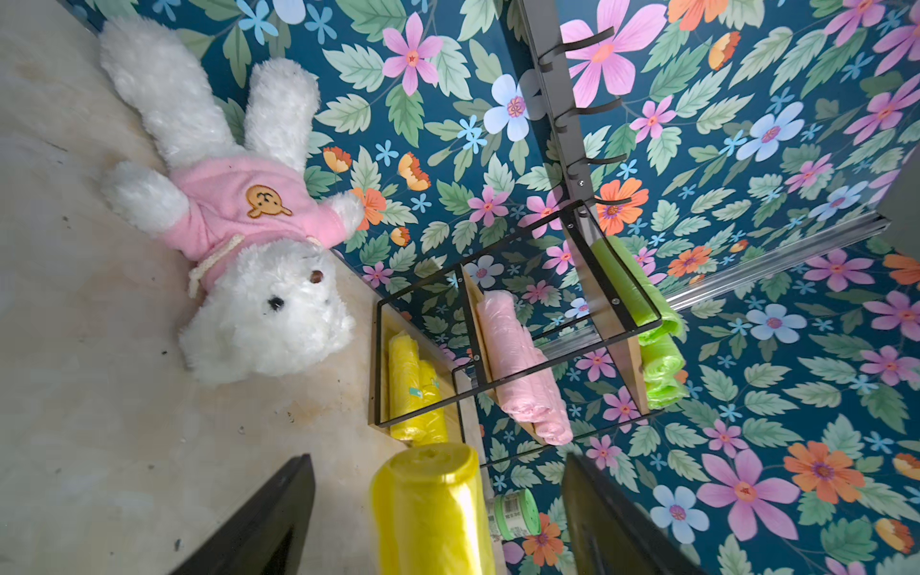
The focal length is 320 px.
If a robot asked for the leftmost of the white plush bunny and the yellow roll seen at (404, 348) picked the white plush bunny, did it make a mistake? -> no
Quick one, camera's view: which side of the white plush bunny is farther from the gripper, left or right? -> left
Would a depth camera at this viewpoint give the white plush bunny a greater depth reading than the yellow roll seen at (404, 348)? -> no
